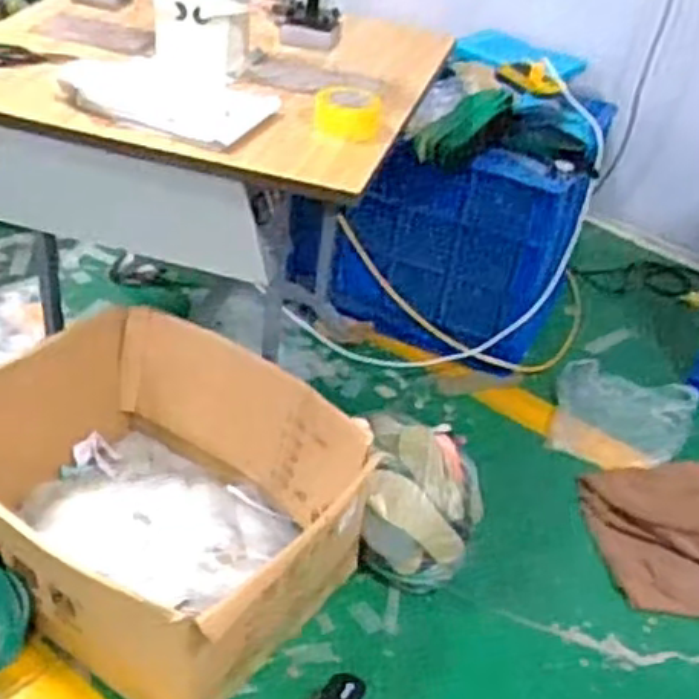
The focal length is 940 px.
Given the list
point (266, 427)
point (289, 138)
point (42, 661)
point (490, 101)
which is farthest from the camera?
point (490, 101)

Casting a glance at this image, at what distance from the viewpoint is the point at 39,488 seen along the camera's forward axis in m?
2.041

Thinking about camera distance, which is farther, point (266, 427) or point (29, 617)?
point (266, 427)

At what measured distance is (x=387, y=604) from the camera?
200.1cm

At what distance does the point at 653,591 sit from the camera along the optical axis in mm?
2144

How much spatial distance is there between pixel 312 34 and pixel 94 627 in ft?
4.310

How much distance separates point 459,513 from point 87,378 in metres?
0.894

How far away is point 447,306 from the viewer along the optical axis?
2739 mm

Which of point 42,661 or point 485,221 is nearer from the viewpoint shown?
point 42,661

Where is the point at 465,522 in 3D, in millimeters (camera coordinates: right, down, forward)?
(242, 362, 1941)

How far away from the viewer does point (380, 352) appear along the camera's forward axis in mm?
2876

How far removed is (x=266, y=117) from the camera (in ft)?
6.230

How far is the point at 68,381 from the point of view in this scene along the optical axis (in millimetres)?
2106

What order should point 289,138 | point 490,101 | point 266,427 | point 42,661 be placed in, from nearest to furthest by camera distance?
point 42,661
point 289,138
point 266,427
point 490,101

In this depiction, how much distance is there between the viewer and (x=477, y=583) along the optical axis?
2.049m

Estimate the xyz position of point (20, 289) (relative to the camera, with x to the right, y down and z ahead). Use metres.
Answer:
(-0.989, -0.175, 2.826)

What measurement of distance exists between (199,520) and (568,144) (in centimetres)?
139.0

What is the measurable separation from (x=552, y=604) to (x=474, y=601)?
0.555ft

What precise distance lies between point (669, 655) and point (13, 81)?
1.766m

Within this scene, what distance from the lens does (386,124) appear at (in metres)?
2.006

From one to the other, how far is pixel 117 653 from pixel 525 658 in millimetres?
918

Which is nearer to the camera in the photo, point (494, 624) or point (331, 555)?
point (331, 555)

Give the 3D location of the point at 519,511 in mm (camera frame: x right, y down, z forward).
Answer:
(405, 389, 2232)
